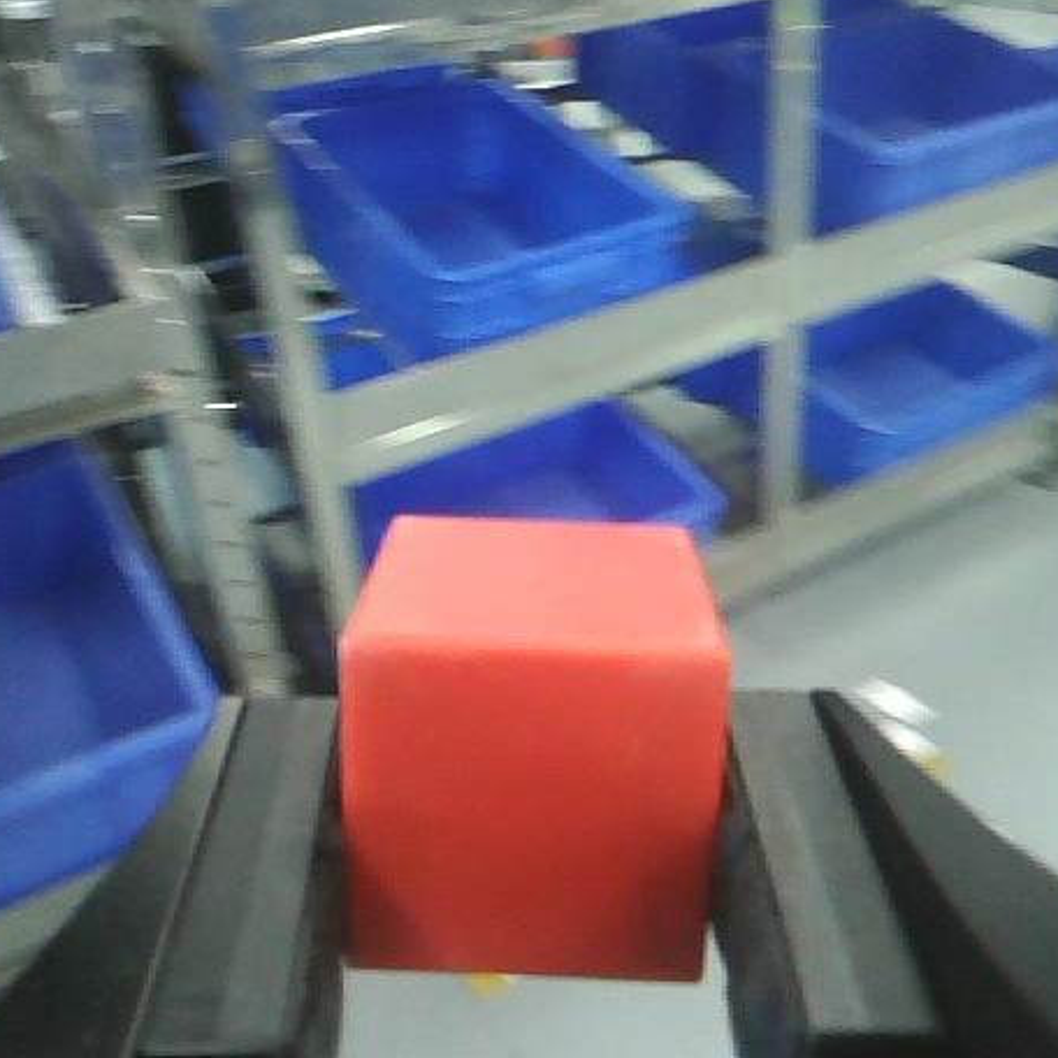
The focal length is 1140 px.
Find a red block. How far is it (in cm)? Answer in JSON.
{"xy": [532, 757], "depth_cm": 9.8}
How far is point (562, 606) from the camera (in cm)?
10.1
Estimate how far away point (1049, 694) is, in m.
1.586
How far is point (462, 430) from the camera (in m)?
1.222
